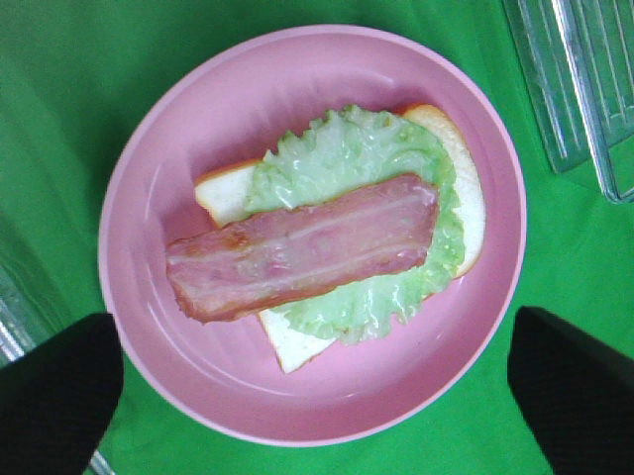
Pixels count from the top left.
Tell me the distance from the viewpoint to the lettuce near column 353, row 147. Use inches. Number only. 8.9
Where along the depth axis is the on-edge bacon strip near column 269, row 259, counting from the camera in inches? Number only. 8.8
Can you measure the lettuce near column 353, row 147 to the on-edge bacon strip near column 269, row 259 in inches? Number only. 2.5
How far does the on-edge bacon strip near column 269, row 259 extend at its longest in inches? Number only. 5.2
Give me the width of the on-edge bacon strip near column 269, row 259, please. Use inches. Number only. 1.7
